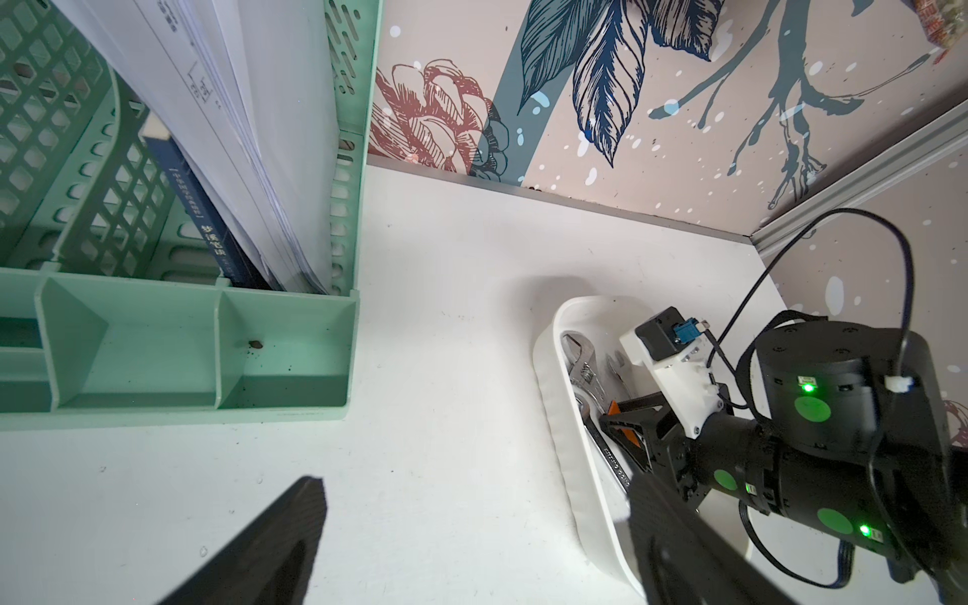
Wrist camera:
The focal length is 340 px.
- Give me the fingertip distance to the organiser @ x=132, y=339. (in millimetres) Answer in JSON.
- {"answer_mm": 283}
